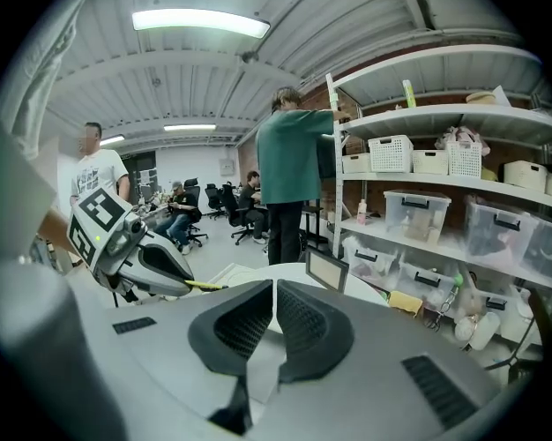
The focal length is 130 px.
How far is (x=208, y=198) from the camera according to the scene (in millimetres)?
4297

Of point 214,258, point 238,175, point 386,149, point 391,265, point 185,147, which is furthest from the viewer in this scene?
point 238,175

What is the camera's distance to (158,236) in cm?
18.1

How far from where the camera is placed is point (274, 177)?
35.37 inches

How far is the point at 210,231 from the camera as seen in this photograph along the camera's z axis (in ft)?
9.92

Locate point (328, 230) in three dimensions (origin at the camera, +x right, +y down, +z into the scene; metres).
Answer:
(0.634, 0.124, 1.544)

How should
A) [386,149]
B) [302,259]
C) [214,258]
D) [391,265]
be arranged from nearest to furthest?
[386,149] → [391,265] → [302,259] → [214,258]

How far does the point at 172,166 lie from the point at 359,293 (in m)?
5.64

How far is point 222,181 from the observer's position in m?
4.89

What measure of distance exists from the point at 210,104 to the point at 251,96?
0.95 meters

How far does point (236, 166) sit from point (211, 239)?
359.9 centimetres

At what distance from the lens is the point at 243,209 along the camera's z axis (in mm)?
2119

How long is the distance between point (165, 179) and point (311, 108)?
491.7 centimetres

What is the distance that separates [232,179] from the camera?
5.09 m

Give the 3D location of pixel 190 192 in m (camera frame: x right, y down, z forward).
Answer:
(-1.614, -0.523, 2.250)

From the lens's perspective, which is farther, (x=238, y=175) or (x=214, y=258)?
(x=238, y=175)

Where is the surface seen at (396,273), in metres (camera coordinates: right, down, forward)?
(0.920, 0.413, 0.772)

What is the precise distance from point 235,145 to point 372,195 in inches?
189.44

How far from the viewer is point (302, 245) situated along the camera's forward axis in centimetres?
151.7

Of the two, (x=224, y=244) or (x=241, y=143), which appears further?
(x=241, y=143)

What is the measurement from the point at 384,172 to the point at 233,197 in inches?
91.36

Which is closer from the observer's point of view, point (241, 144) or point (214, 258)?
point (214, 258)

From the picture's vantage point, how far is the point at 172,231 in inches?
70.27
